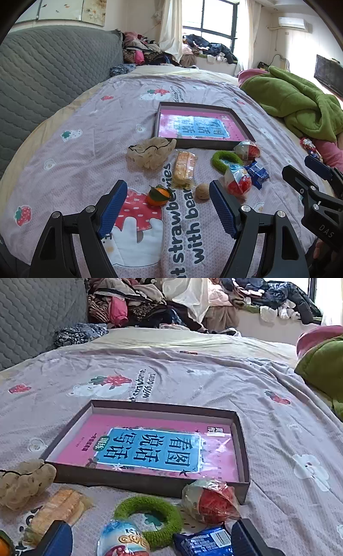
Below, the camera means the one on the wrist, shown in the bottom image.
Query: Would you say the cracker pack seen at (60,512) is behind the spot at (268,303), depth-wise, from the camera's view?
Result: no
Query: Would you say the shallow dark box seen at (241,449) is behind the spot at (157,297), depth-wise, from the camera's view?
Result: no
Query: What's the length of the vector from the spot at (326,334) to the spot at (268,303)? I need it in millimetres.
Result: I get 2163 millimetres.
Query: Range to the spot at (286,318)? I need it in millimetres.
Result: About 2631 millimetres.
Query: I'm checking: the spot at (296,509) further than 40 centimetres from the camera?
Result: no
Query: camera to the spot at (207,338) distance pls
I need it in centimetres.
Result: Maybe 151.9 centimetres.
